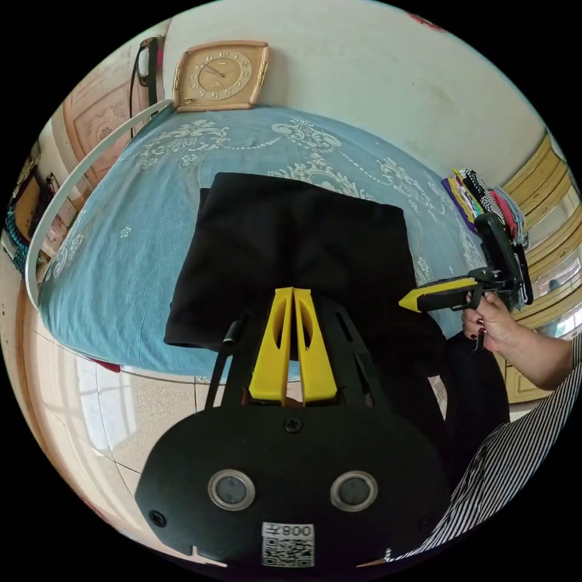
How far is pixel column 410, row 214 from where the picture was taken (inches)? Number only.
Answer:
13.6
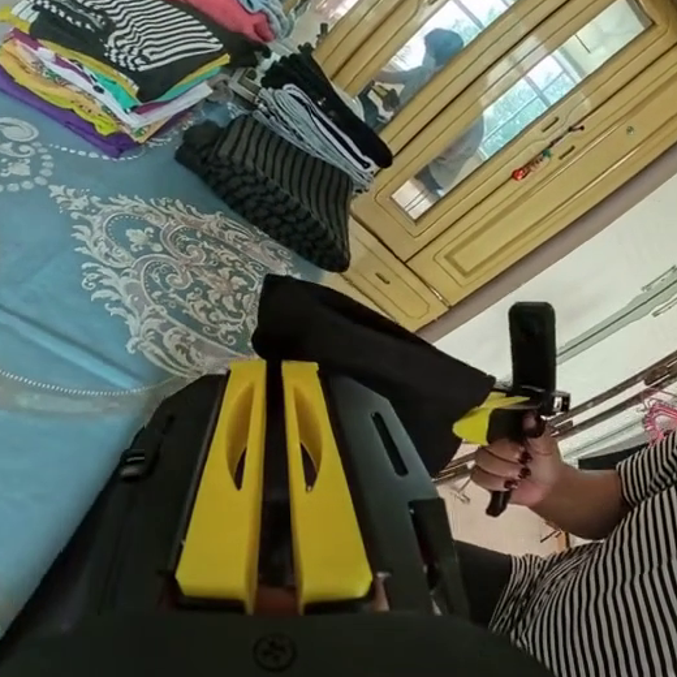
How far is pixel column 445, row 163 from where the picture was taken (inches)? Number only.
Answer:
51.7
